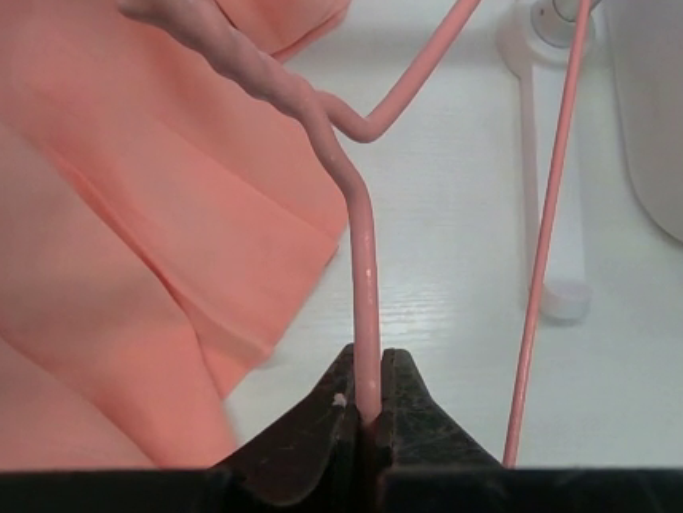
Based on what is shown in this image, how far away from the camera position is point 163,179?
32.4cm

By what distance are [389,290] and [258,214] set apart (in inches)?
3.28

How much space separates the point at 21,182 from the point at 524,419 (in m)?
0.276

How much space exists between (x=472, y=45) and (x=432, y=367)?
207mm

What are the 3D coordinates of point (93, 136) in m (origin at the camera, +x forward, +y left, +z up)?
(0.311, 0.117, 0.057)

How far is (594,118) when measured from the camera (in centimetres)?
40.4

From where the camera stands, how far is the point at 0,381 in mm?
252

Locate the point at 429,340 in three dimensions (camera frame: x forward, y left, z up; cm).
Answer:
(35.0, -5.0, -4.8)

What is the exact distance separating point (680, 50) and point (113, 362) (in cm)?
33.5

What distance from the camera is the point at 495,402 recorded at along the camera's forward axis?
0.349 m

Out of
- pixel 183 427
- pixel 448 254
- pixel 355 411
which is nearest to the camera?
pixel 355 411

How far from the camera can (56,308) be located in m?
0.274

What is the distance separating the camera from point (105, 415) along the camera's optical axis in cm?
28.0

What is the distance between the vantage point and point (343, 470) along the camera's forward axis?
0.275 ft

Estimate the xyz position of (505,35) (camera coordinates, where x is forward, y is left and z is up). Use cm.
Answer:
(39.7, -10.5, 14.1)

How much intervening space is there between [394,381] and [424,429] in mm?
25

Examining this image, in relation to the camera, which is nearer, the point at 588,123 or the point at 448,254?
the point at 448,254

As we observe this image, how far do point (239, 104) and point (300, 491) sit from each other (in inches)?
11.84

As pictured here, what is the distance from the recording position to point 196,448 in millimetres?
303

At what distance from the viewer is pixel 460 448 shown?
8.3 centimetres

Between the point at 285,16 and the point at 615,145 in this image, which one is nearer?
the point at 285,16

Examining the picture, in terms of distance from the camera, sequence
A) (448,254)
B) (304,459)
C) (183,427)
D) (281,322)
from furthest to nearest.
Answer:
(448,254) → (281,322) → (183,427) → (304,459)

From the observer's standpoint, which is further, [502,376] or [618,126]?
[618,126]
